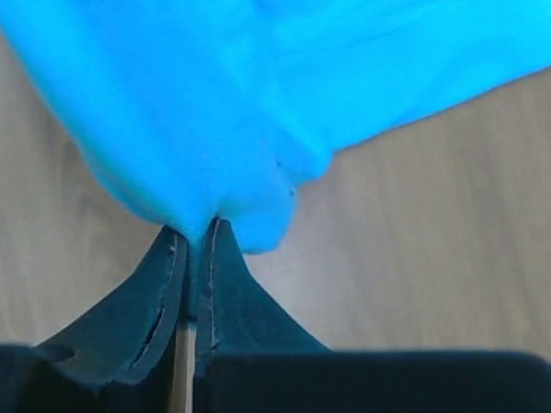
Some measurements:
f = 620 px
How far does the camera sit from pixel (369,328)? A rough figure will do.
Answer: 35 cm
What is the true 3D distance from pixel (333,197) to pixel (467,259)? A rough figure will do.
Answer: 8 cm
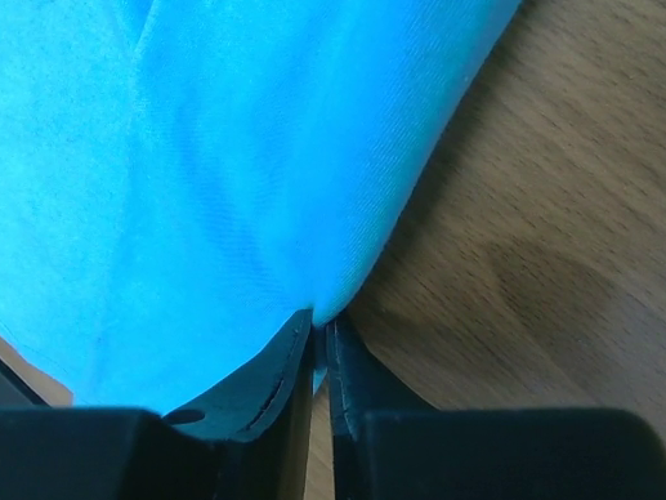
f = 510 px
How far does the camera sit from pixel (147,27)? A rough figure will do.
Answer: 13 cm
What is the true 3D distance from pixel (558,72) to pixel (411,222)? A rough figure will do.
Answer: 5 cm
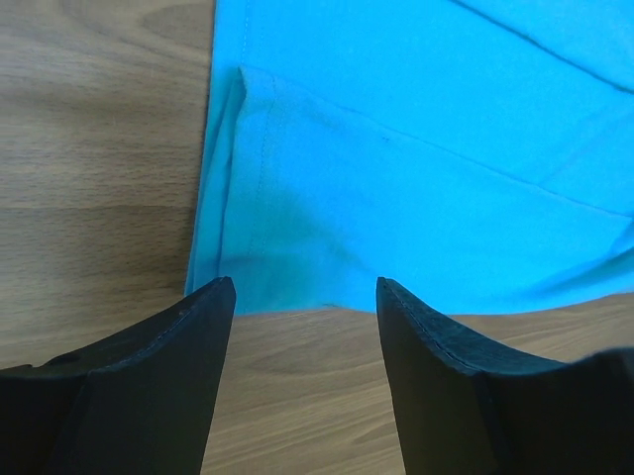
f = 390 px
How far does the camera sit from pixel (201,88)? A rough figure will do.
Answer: 15 cm
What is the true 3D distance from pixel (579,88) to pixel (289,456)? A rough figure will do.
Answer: 28 cm
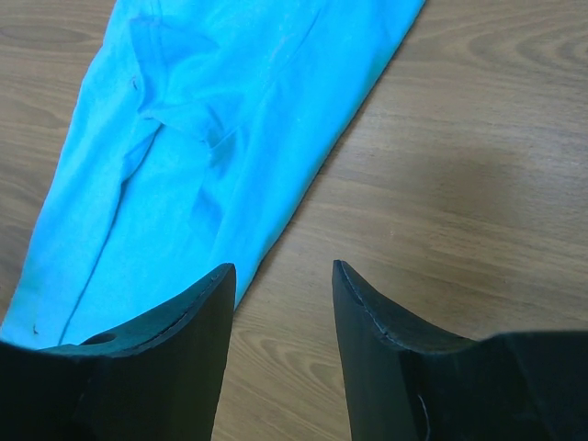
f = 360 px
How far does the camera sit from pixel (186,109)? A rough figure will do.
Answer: 25 cm
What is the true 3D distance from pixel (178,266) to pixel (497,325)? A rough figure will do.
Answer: 23 cm
